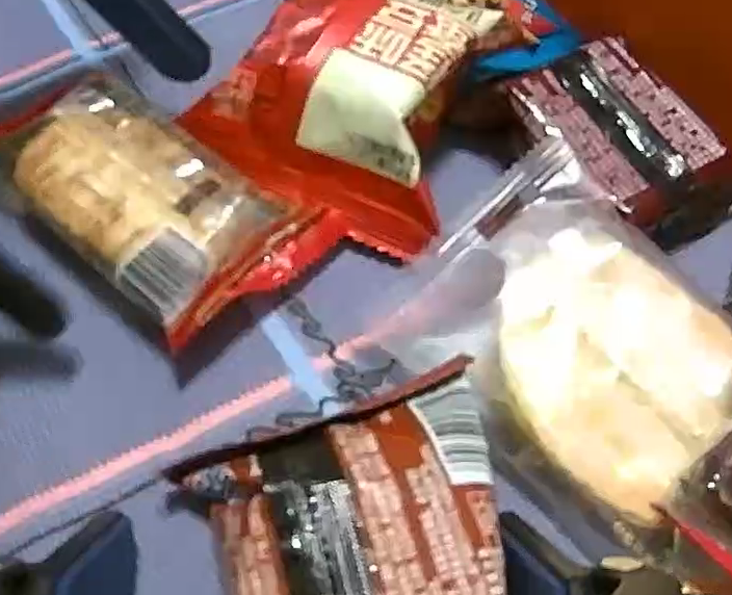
So how far away from us is point x=484, y=451 in this picture? No need to be exact.
0.14 meters

Find the distance between point x=233, y=257 and the camera. No need to be exact.
0.18 meters

What's the spatial distance between point x=597, y=523 and point x=309, y=176? No need to be exact.
0.11 meters

How far is point x=420, y=87 from where the picture was taken? No need to be exact.
0.19 meters

How much depth separates point x=597, y=523 from point x=505, y=209? No need to be exact.
0.03 meters

Quick sanity check: point x=185, y=93 more than 0.6 meters out from the camera?
nope

how far is it point x=420, y=87 to point x=484, y=451
No need to be exact.
0.10 meters

